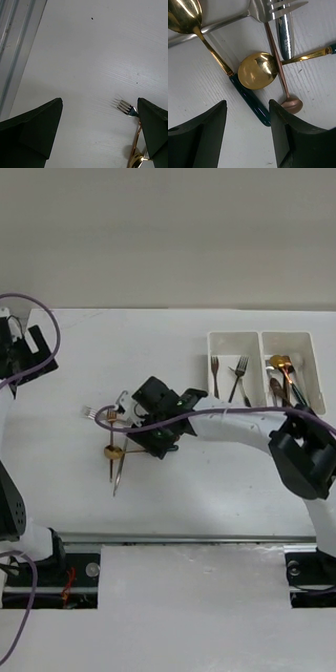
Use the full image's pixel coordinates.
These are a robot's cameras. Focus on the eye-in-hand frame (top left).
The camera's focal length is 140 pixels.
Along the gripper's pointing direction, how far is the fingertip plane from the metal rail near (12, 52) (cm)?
Around 15.6 centimetres to go.
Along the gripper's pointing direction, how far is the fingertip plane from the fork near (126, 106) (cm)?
Around 9.0 centimetres to go.
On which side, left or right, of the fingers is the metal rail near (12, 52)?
I'd say left.
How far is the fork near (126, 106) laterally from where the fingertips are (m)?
About 0.060 metres to the right.
